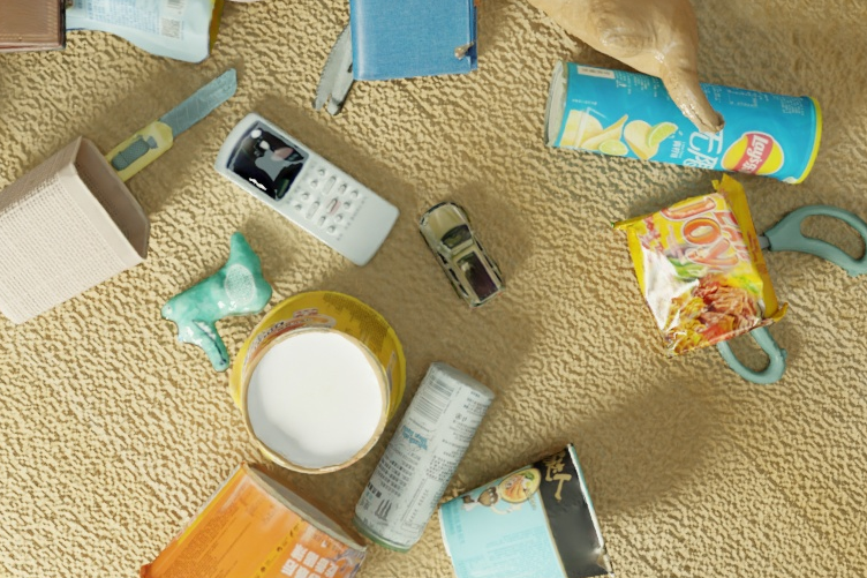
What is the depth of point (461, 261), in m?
0.842
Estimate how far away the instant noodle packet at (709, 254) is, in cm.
85.8
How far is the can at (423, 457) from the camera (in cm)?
85.2
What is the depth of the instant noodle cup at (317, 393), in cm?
81.6
